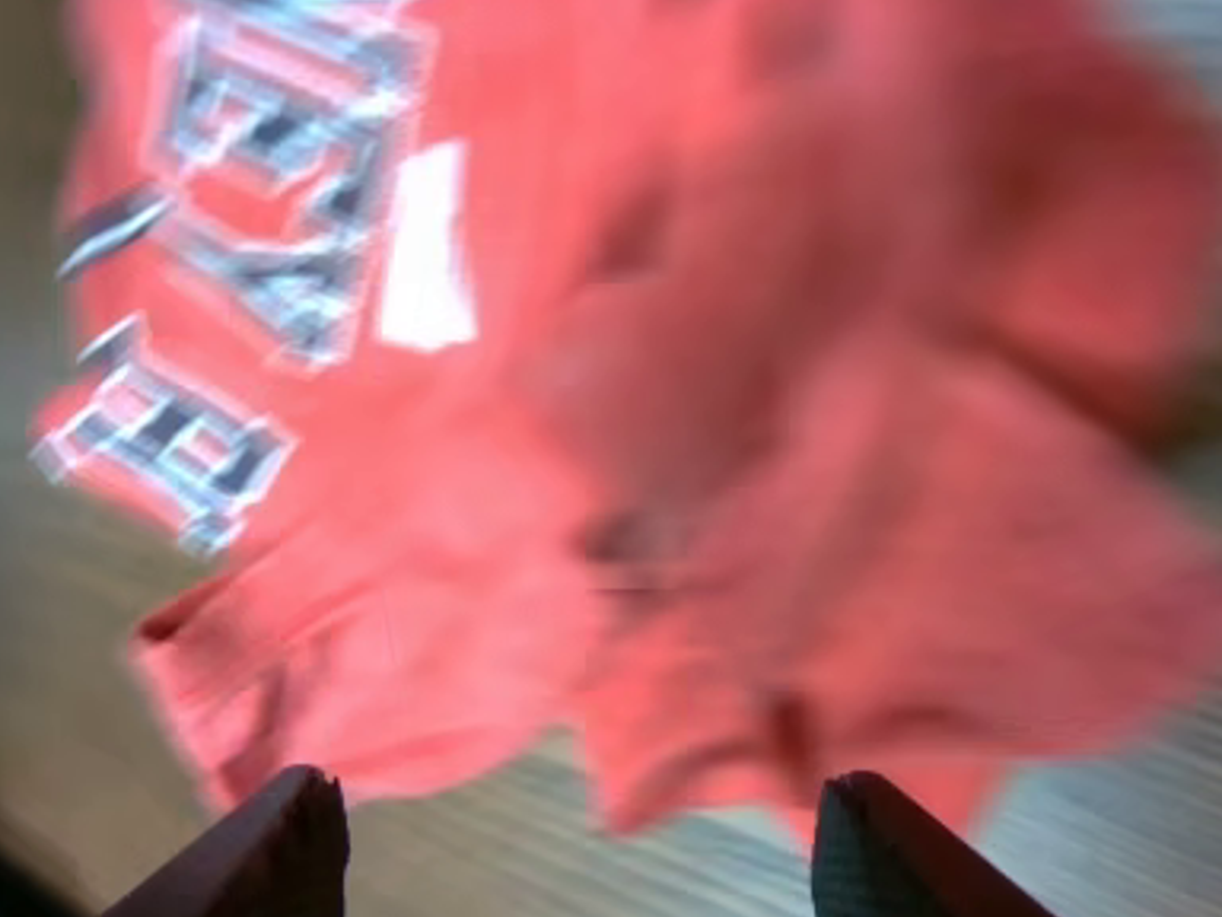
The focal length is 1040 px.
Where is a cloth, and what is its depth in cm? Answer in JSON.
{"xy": [644, 211], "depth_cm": 17.1}
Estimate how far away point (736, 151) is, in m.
0.171
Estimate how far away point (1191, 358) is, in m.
0.175
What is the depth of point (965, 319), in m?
0.183
